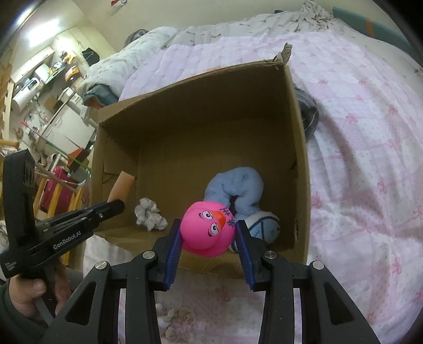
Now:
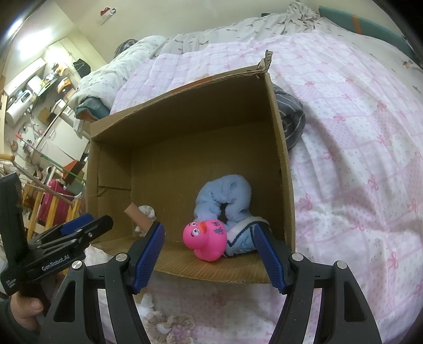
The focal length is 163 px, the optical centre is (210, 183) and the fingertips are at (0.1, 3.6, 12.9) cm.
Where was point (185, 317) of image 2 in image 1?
[186, 311]
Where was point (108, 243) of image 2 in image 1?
[112, 232]
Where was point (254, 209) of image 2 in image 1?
[264, 204]
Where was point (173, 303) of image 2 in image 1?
[175, 296]
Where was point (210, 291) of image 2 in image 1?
[214, 286]
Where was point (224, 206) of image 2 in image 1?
[234, 199]
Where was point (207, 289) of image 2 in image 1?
[211, 284]
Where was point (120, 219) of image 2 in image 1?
[128, 206]
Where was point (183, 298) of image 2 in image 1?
[185, 292]
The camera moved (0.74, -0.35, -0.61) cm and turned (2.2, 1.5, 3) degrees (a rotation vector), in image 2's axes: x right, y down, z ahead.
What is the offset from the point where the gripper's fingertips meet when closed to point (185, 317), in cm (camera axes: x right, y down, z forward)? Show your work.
Match in image 1: (186, 311)
Lens distortion: too large to triangulate
Depth: about 17.1 cm
Right of the camera: about -3.6 cm
Down from the camera: about 19.0 cm
From the fingertips = (right, down, depth) - fingertips = (-3.6, 19.0, 17.1) - (0.1, 3.6, 12.9) = (-3.7, 15.4, 4.2) cm
Between the fingers? no
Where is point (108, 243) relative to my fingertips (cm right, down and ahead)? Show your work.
Match in image 1: (112, 232)
Lens distortion: too large to triangulate
Depth: about 21.3 cm
Right of the camera: about -16.4 cm
Down from the camera: about 9.7 cm
From the fingertips = (right, down, depth) - fingertips = (-16.4, 9.7, 21.3) - (0.1, 3.6, 12.9) = (-16.5, 6.1, 8.4) cm
Between the fingers? no
